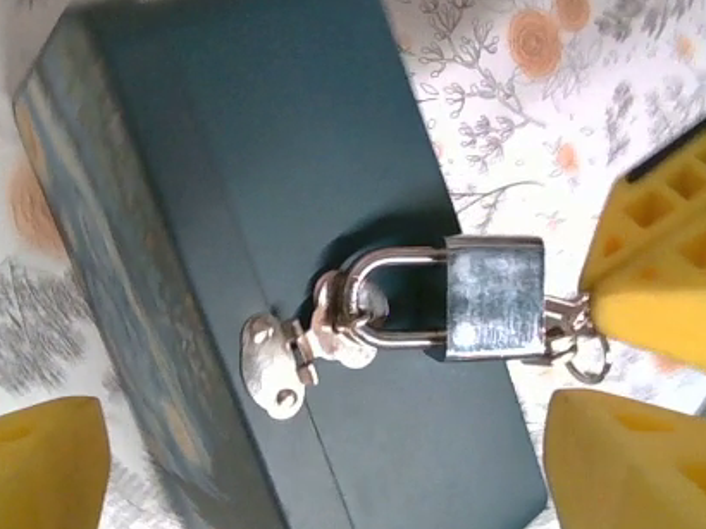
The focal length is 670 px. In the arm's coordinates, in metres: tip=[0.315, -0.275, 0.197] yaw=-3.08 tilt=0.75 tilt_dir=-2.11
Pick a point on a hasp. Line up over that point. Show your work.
Hasp: at (279, 369)
Spot straight below the gripper: (194, 369)
Error right in the picture ~ 0.015 m
Error up in the picture ~ 0.001 m
Picture right, in the arm's axes = (cos(yaw), sin(yaw)) = (cos(-3.08), sin(-3.08)) = (-0.998, -0.062)
Picture up, in the arm's axes = (-sin(yaw), cos(yaw)) = (0.062, -0.998)
Move = error right * picture right + error up * picture up = 0.015 * (-0.998, -0.062) + 0.001 * (0.062, -0.998) = (-0.015, -0.002) m
Goal = tip + move = (0.315, -0.275) + (-0.015, -0.002) = (0.300, -0.277) m
Length of the move = sqrt((-0.015)**2 + (-0.002)**2) = 0.015 m
Lined up before moving (within 0.02 m)? 0.015 < 0.02, so yes
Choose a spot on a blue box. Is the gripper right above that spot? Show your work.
Blue box: at (257, 212)
Spot straight below the gripper: (194, 369)
Error right in the picture ~ 0.009 m
Error up in the picture ~ 0.035 m
Picture right, in the arm's axes = (cos(yaw), sin(yaw)) = (cos(-3.08), sin(-3.08)) = (-0.998, -0.062)
Picture up, in the arm's axes = (-sin(yaw), cos(yaw)) = (0.062, -0.998)
Move = error right * picture right + error up * picture up = 0.009 * (-0.998, -0.062) + 0.035 * (0.062, -0.998) = (-0.007, -0.035) m
Goal = tip + move = (0.315, -0.275) + (-0.007, -0.035) = (0.308, -0.310) m
Length of the move = sqrt((-0.007)**2 + (-0.035)**2) = 0.036 m
Lined up (within 0.02 m)? 0.036 >= 0.02, so no
